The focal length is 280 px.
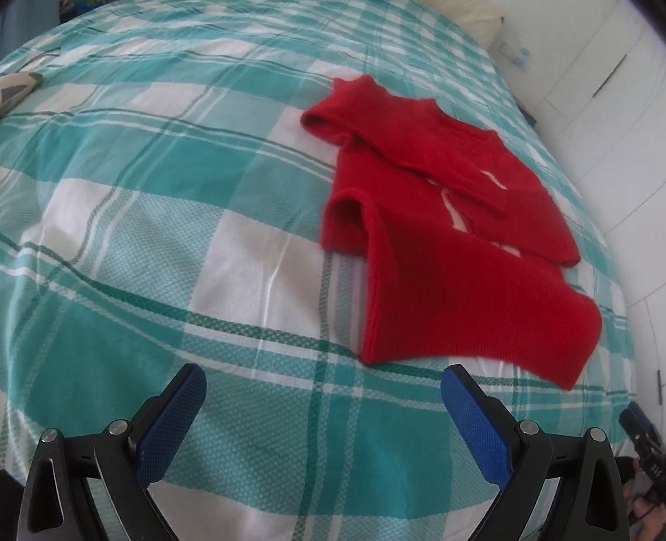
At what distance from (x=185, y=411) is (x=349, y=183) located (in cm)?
20.9

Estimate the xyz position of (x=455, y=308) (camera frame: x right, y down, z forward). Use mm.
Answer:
(90, 27, 193)

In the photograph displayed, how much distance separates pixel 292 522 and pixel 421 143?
1.186ft

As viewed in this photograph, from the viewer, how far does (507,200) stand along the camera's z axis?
0.314m

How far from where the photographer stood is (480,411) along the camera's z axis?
7.4 cm

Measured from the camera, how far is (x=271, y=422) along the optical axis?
123 mm

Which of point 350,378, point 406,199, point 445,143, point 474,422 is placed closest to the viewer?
point 474,422

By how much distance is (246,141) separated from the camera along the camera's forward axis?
8.81 inches

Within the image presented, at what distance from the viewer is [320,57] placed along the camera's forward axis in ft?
1.183

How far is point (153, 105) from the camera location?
8.36 inches

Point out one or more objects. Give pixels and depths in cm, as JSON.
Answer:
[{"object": "small red knitted sweater", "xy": [446, 238], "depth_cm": 20.1}]

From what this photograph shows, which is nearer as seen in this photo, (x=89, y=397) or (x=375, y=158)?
(x=89, y=397)

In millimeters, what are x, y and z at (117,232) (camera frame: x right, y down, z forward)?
(-140, -27, 145)

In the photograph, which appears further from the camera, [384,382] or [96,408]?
[384,382]

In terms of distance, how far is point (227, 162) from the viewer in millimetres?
203

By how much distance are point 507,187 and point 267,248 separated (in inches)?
13.91

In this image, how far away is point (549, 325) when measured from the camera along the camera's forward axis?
0.230 m

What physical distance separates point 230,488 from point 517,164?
546mm
